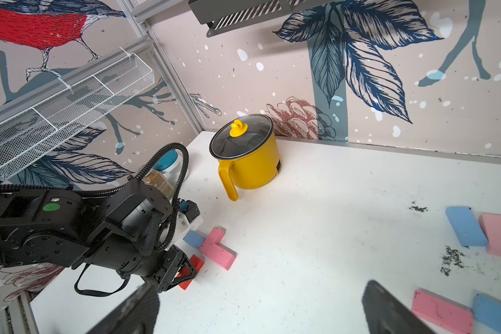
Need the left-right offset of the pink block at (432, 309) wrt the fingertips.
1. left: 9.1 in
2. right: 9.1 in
2
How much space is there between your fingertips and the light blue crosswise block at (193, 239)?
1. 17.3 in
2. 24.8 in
1
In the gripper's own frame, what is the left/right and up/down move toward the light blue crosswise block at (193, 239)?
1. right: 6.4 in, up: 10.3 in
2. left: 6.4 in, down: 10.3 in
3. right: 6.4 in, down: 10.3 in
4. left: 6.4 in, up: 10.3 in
2
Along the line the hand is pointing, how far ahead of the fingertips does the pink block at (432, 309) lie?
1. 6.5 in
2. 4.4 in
2
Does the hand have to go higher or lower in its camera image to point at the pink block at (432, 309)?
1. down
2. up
1
